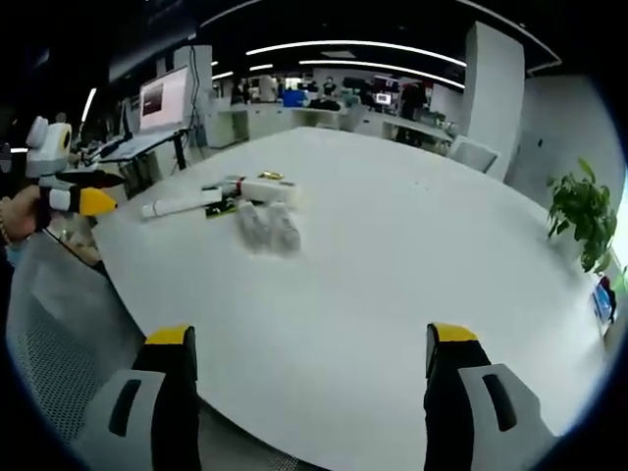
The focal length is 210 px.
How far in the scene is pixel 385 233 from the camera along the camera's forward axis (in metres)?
0.340

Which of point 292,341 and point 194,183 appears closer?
point 292,341

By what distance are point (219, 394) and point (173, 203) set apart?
1.223 feet

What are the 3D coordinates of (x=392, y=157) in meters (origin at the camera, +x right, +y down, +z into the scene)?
(0.308, -0.299, 0.704)

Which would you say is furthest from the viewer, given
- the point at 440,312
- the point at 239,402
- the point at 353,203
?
the point at 353,203

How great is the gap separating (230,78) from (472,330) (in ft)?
20.703

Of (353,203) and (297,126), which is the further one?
(297,126)

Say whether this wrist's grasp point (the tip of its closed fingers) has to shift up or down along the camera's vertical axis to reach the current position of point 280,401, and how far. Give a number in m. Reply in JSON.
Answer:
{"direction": "down", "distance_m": 0.093}

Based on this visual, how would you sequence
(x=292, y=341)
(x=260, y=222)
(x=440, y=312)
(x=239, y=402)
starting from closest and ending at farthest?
(x=239, y=402) < (x=292, y=341) < (x=440, y=312) < (x=260, y=222)

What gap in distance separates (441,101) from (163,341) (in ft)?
18.688

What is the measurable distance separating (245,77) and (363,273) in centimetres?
612.7

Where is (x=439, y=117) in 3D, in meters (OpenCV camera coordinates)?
(2.558, -2.376, 3.048)

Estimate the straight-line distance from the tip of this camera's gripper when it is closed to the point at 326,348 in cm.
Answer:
8.4

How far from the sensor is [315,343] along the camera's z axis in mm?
192

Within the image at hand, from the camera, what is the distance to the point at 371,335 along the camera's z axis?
199mm

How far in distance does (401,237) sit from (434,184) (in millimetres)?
335

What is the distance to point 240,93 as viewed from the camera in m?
4.015

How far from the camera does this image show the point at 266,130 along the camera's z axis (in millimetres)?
2626

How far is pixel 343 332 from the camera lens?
8.00 inches

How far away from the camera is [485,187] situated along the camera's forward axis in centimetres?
59.5

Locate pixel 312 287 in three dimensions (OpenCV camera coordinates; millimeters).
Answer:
(2, 63, 249)

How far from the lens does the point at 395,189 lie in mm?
479

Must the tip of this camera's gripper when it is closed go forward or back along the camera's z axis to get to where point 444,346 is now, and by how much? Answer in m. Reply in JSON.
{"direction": "back", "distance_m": 0.059}

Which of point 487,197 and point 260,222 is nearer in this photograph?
point 260,222

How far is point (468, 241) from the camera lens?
328 mm

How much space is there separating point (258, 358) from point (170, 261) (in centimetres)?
20.7

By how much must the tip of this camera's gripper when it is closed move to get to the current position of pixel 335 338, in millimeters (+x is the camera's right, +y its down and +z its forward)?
(14, 51, 70)
